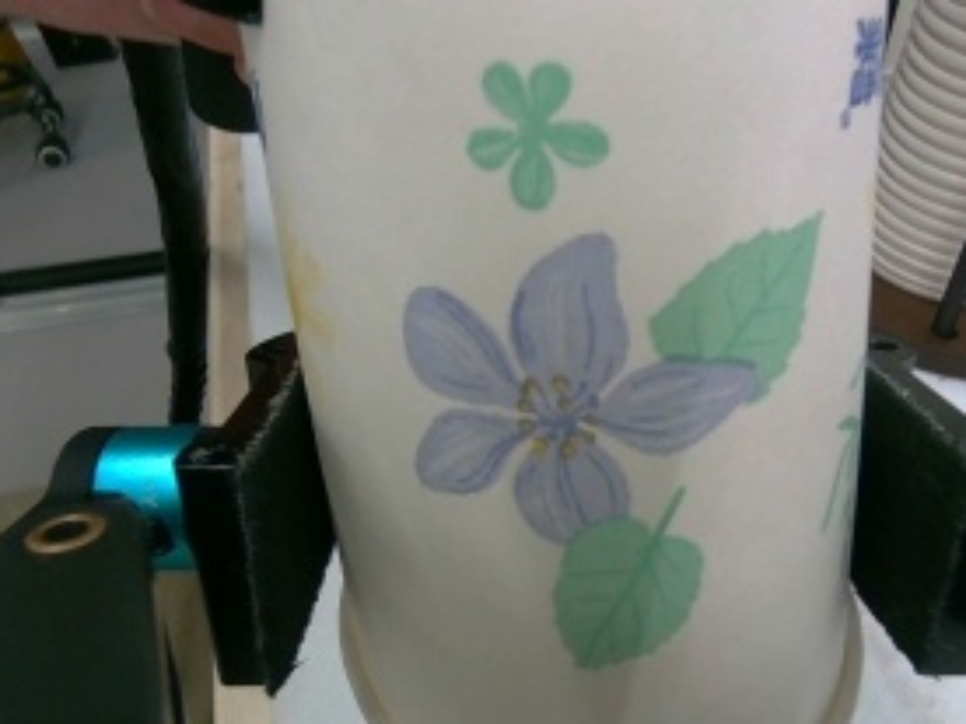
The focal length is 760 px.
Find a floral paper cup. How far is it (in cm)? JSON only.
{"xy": [568, 173], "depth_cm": 5.9}
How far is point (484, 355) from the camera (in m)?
0.067
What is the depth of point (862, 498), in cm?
9.2
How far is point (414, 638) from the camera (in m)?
0.082
